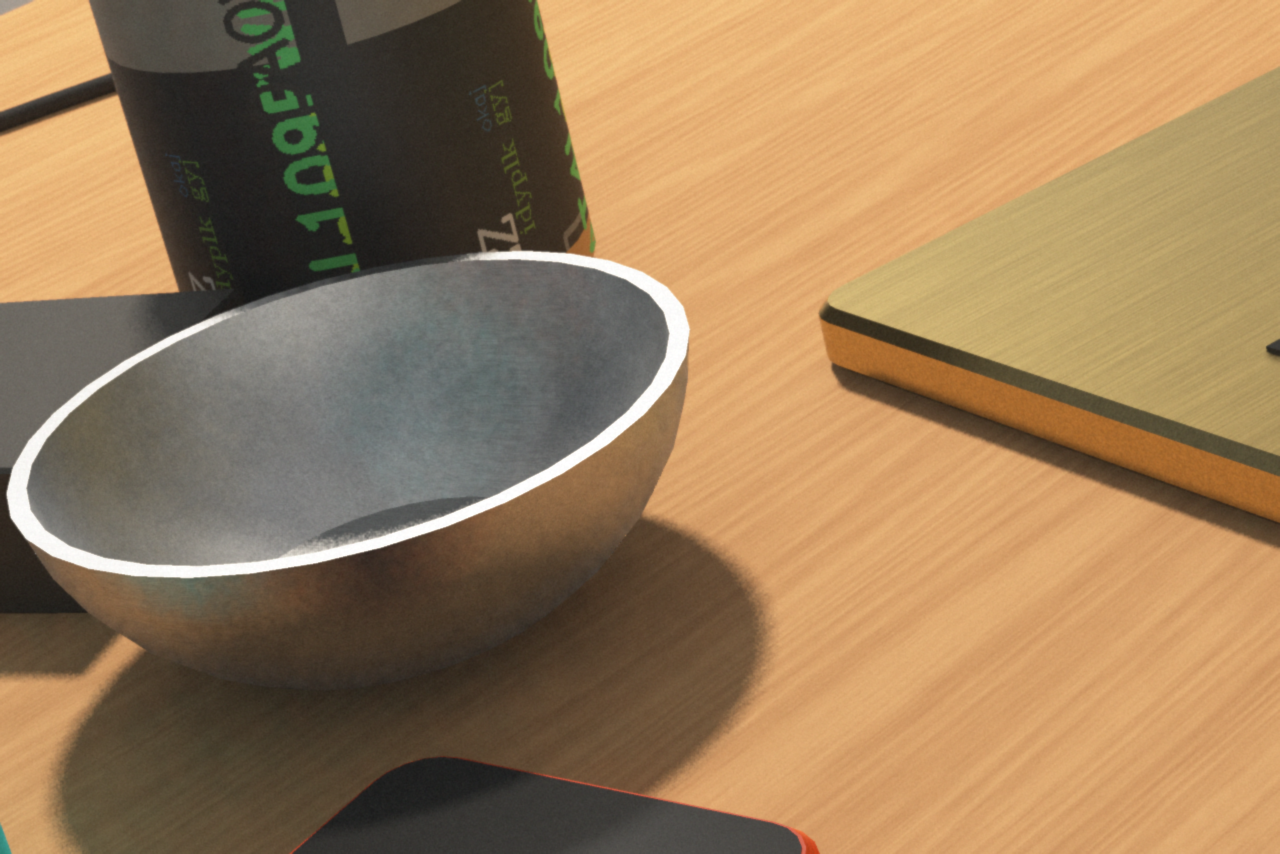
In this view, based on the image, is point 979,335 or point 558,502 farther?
point 979,335

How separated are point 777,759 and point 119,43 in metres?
0.205

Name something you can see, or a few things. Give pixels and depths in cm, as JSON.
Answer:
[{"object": "bowl", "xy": [362, 459], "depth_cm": 49.5}]

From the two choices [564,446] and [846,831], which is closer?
[846,831]

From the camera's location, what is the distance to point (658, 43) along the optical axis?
0.697 m

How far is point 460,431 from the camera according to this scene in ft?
1.619

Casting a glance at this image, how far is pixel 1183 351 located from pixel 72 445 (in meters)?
0.176

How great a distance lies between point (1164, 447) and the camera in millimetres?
441

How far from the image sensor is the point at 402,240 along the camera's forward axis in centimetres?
53.0

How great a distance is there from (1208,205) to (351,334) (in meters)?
0.149

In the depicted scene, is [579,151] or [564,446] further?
[579,151]

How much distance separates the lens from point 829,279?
21.54 inches

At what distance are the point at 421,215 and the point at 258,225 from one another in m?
0.029

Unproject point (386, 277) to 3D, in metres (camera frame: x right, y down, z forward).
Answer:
(-0.043, -0.025, 0.497)

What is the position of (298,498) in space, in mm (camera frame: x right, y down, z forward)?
(-57, 12, 491)

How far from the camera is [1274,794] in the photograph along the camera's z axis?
36.9 cm

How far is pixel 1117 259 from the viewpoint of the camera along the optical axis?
0.497m

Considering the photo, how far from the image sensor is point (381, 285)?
49.7 cm
